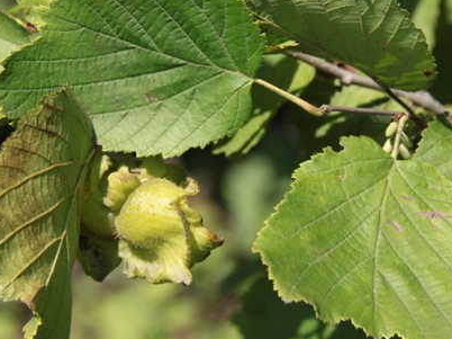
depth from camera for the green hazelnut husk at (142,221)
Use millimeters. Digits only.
291
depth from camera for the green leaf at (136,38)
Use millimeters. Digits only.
299
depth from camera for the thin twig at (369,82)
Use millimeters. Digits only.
332
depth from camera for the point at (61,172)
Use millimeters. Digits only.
287
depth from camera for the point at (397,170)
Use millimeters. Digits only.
305
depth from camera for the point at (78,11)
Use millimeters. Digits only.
293
